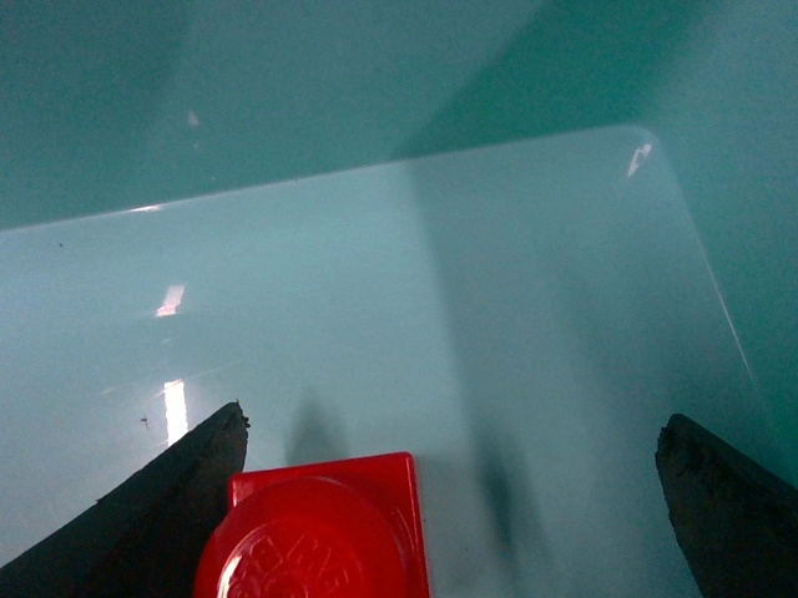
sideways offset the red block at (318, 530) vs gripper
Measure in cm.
1.9 centimeters left
